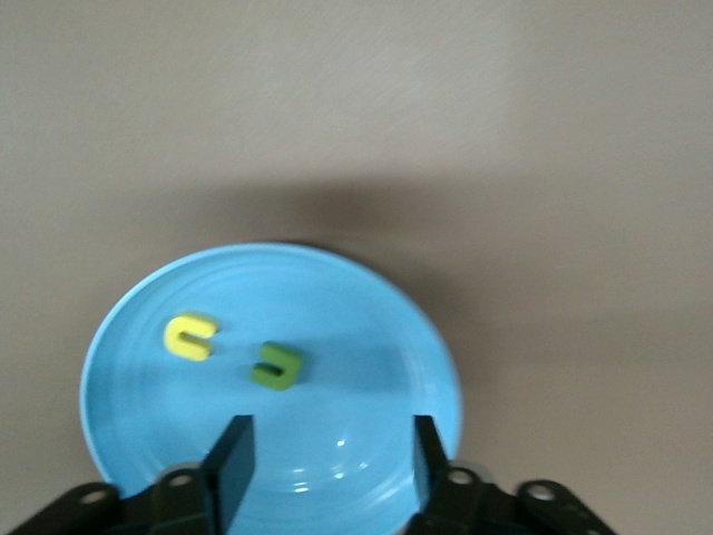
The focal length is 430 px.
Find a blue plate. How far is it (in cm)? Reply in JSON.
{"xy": [332, 434], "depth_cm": 24.7}
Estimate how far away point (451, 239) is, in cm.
22.1
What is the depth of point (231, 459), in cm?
13.0
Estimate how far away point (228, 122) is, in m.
0.20
